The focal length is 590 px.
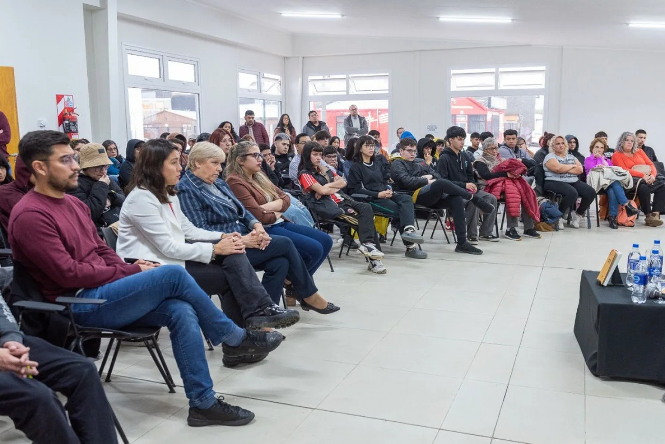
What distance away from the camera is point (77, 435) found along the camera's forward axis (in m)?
1.83

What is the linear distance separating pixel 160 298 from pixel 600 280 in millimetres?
2148

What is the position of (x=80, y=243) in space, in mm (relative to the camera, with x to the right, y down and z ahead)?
(-970, 82, 2283)

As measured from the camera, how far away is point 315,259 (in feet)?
12.0

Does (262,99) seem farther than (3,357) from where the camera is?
Yes

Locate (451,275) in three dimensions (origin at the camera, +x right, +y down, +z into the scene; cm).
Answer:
(97, 43, 484)

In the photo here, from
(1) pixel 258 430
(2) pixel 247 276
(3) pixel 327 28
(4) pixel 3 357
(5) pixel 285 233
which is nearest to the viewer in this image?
(4) pixel 3 357

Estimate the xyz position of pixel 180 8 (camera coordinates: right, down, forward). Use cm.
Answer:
(-235, -330, 919)

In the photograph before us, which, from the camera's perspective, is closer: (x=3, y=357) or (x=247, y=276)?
(x=3, y=357)

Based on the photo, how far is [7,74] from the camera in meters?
6.09

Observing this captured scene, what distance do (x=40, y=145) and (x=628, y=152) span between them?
296 inches

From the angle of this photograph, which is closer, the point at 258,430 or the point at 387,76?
the point at 258,430

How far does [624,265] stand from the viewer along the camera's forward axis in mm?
5164

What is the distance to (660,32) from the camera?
836 cm

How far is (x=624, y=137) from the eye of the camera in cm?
779

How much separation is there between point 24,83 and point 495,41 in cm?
858

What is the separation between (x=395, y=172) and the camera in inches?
230

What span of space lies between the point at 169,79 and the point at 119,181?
14.1 ft

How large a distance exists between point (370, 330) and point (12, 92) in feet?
15.9

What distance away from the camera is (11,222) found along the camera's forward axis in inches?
83.8

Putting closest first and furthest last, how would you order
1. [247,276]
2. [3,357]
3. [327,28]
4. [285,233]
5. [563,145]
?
[3,357], [247,276], [285,233], [563,145], [327,28]

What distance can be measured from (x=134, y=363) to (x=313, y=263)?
3.90 feet

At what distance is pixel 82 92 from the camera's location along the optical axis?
7.01 m
